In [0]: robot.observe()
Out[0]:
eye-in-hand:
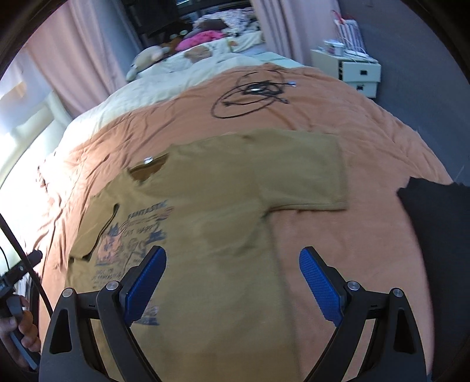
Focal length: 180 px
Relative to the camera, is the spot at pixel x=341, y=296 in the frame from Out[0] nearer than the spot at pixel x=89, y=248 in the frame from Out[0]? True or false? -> True
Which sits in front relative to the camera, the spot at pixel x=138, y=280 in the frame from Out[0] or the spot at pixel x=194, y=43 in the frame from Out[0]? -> The spot at pixel x=138, y=280 in the frame from Out[0]
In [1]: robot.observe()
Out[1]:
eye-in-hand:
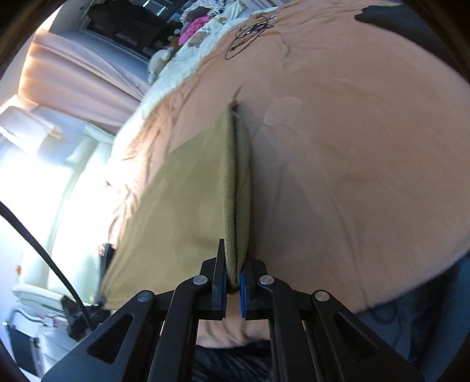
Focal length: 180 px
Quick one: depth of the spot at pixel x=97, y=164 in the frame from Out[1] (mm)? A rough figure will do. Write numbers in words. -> One thousand two hundred ninety-six millimetres
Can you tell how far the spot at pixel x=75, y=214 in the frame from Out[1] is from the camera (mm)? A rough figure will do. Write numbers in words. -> Nine hundred fifty-six millimetres
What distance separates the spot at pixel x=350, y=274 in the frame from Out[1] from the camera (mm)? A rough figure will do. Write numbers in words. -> One hundred twenty-seven millimetres
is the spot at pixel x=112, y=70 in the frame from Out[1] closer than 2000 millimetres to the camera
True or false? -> True
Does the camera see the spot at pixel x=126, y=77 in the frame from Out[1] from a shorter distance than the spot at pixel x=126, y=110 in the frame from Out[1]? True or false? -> True
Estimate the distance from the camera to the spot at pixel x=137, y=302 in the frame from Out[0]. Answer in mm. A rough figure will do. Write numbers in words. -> Seventy millimetres
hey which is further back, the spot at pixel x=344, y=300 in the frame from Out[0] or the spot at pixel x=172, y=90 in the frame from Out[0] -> The spot at pixel x=172, y=90 in the frame from Out[0]
